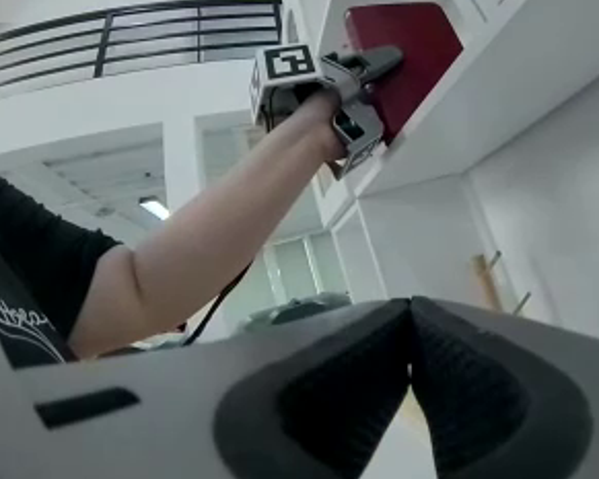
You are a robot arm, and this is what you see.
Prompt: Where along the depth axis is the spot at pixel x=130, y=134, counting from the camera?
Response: ~210.7 cm

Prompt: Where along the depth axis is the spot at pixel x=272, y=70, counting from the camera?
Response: ~29.9 cm

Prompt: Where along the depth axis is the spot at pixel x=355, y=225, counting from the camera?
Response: ~74.6 cm

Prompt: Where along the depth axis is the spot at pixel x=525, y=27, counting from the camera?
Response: ~13.6 cm

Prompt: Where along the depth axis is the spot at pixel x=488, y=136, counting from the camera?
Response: ~36.5 cm

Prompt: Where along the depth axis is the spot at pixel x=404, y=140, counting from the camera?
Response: ~31.8 cm

